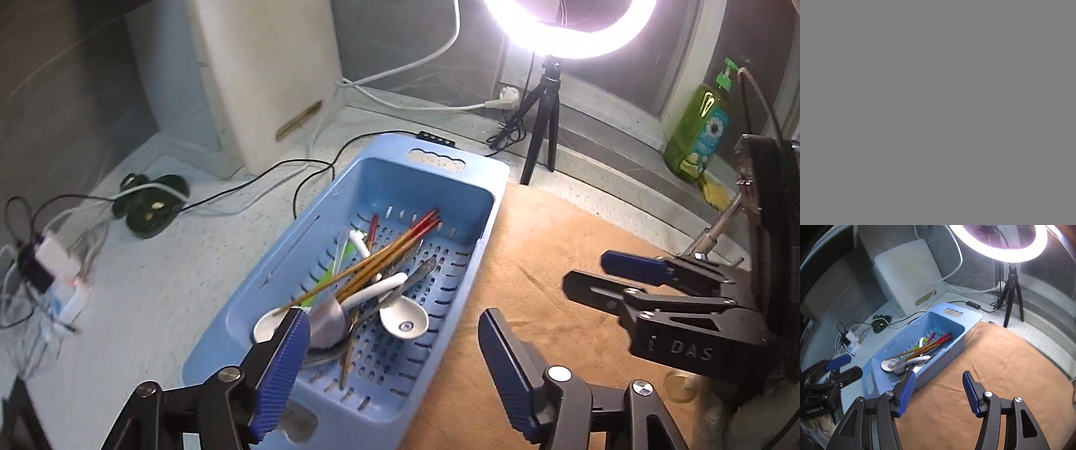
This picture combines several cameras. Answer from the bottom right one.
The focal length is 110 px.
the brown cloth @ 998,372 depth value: 20.7 centimetres
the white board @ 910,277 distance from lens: 41.5 centimetres
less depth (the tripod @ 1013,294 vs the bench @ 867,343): The tripod
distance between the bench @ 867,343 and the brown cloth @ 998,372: 61.2 centimetres
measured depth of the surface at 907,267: 37.9 centimetres
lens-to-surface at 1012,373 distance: 19.3 centimetres
